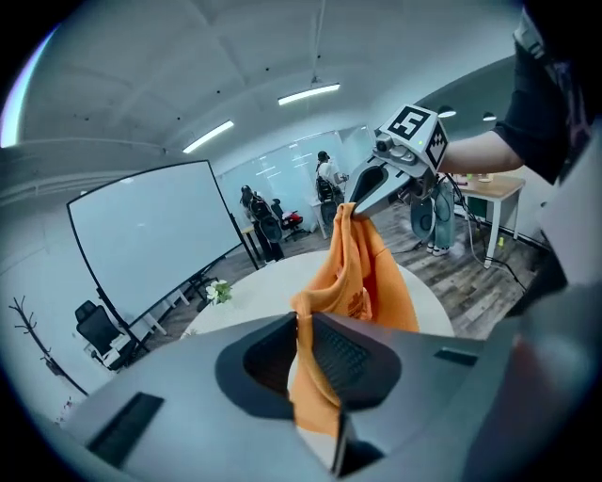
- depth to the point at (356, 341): 6 cm
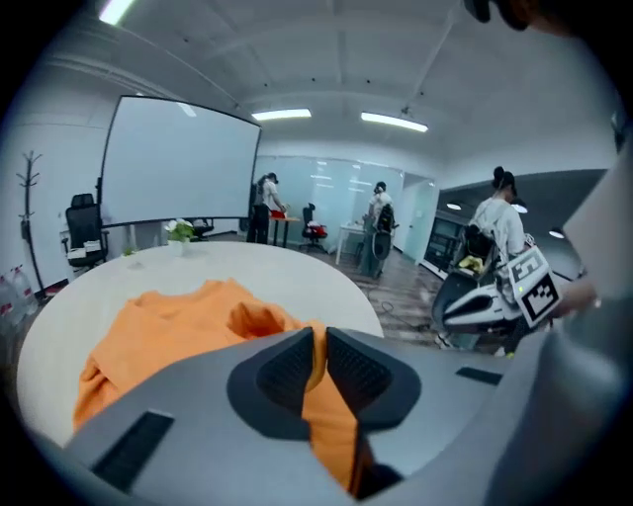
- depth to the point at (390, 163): 315 cm
